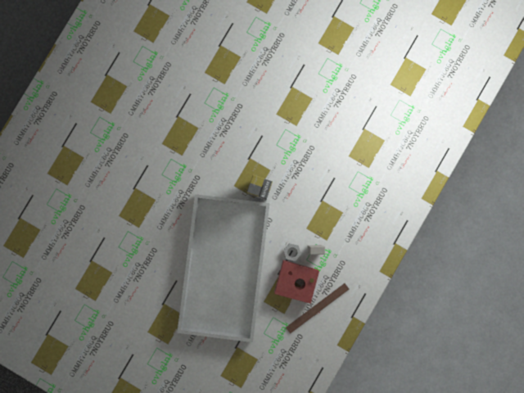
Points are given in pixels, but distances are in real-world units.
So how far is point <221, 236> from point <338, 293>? 268 mm
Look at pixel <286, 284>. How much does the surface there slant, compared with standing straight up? 90 degrees
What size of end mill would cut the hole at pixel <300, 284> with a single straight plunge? 22 mm
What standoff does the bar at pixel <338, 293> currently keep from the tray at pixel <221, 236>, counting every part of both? 63 mm
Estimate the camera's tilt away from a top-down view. 2 degrees
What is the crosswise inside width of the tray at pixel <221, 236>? 139 mm
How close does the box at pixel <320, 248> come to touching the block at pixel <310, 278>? 28 mm
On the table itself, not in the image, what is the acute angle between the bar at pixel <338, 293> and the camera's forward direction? 58 degrees
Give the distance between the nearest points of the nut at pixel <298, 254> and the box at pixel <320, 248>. 14 mm
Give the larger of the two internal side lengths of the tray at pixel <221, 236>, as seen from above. 266 mm
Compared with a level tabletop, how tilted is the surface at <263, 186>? 0 degrees
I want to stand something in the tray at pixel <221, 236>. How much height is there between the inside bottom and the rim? 24 mm
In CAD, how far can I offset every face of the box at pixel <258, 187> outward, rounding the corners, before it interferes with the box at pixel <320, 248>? 124 mm
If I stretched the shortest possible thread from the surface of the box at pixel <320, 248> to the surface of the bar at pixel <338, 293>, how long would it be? 79 mm
